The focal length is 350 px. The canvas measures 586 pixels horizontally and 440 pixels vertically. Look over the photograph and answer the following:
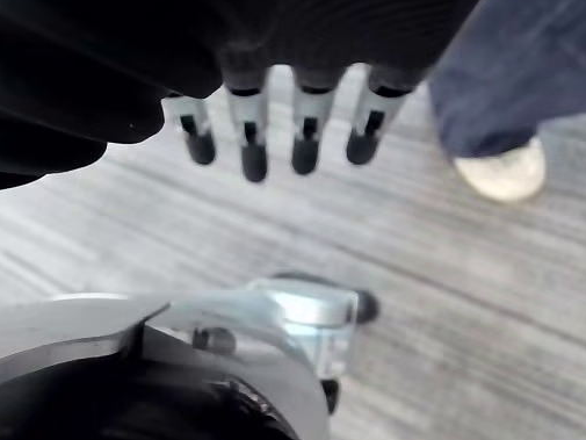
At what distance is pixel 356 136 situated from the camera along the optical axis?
0.557ft

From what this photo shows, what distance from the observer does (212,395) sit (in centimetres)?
9.8

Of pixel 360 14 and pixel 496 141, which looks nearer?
pixel 360 14

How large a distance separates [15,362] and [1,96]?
0.181ft

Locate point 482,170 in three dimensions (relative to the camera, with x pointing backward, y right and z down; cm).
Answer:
(-51.3, 27.1, -7.2)

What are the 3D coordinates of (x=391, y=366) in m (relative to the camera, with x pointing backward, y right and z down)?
(-0.546, 0.149, 0.220)

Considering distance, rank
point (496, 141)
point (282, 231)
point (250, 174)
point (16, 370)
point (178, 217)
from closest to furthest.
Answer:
point (16, 370) < point (250, 174) < point (496, 141) < point (282, 231) < point (178, 217)

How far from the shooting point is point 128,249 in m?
0.794

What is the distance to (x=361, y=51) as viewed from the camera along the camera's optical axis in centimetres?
9.7

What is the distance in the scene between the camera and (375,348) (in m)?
0.560

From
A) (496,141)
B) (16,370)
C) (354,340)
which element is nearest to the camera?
(16,370)

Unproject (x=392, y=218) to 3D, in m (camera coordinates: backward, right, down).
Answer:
(-0.573, 0.160, -0.003)

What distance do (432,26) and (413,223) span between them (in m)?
0.502

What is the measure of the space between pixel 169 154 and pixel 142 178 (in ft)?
0.288

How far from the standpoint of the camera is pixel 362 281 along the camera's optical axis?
0.582m

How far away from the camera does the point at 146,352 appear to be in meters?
0.099

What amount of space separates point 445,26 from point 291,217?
1.885ft

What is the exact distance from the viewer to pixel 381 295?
56.6cm

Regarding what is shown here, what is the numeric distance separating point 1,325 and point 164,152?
0.761 m

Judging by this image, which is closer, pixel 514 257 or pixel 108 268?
pixel 514 257

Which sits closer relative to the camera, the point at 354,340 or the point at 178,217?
the point at 354,340

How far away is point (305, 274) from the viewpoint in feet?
2.058

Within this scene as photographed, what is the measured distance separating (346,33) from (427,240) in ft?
1.654
